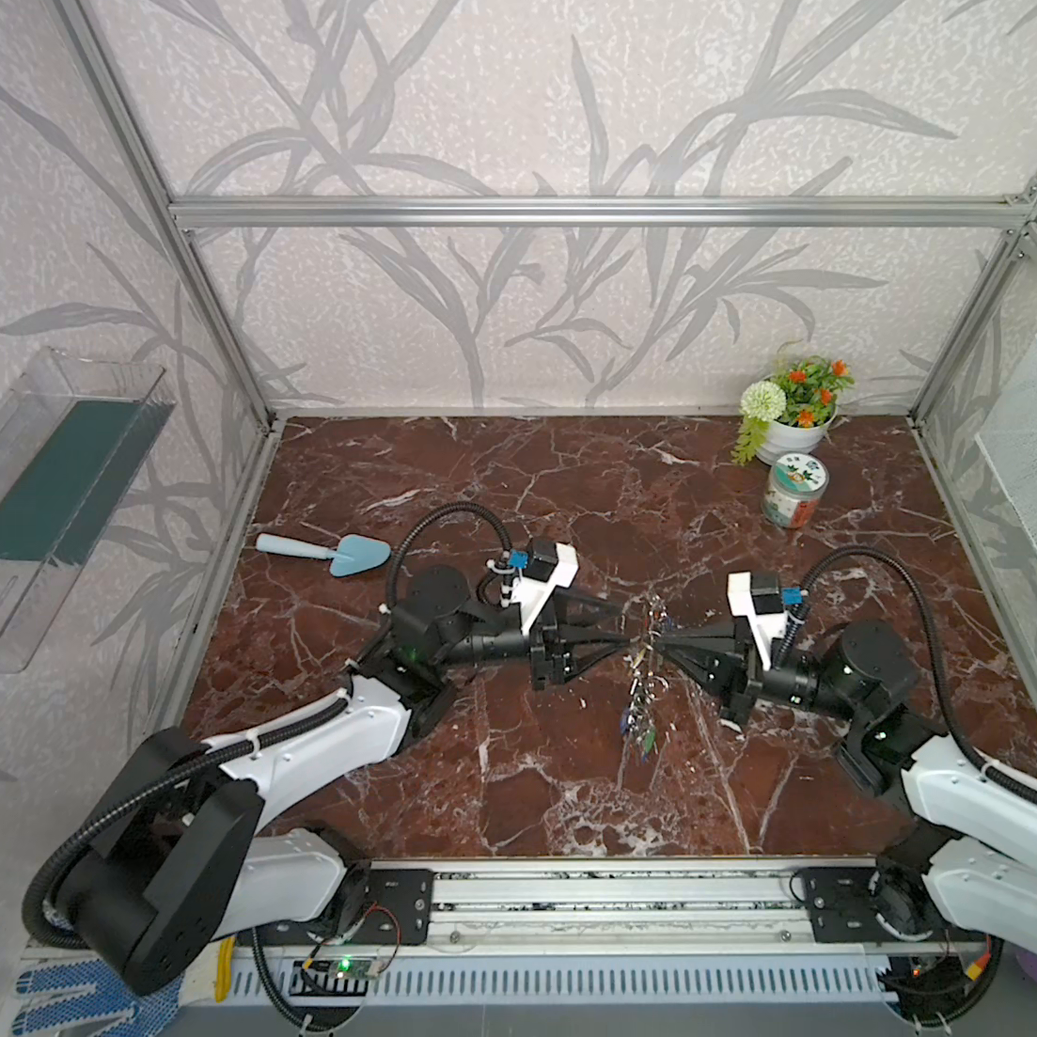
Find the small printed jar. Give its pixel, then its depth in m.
(795, 482), 1.036 m
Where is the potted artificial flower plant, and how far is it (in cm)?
(791, 411), 106.6 cm
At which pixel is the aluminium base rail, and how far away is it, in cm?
(777, 936), 74.0 cm
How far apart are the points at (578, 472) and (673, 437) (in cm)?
18.6
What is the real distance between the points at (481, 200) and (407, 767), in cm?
75.9
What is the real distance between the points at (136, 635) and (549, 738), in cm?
56.7
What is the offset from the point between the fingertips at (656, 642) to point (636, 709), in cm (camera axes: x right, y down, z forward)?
-1.7, 8.0, 3.6
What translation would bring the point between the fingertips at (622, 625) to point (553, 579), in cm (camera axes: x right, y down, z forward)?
-7.1, -5.7, -6.3
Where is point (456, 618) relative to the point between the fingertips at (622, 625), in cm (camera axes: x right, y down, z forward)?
-15.8, -2.6, -8.9
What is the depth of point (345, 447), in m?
1.194
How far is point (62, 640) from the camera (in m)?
0.794
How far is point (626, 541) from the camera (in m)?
1.071
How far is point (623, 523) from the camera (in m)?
1.092
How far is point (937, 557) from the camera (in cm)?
105.6
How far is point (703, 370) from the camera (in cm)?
123.2
